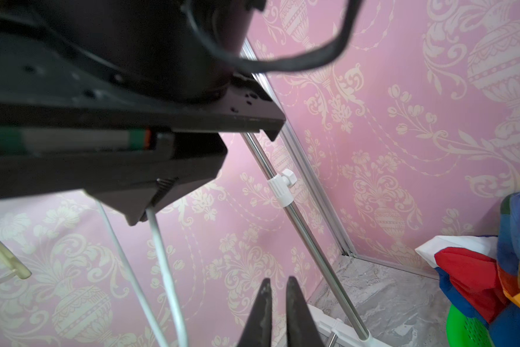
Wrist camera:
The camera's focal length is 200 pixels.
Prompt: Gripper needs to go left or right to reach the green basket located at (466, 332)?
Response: right

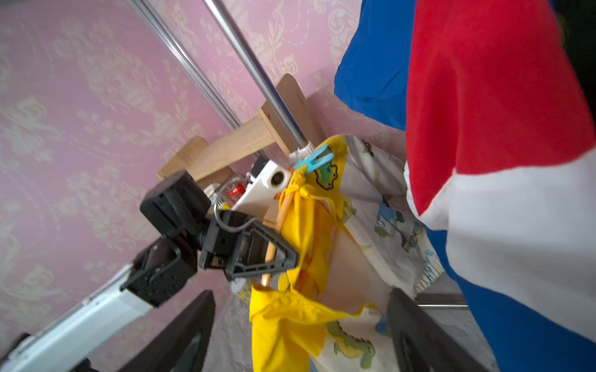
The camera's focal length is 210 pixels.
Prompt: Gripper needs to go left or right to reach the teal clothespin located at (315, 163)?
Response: right

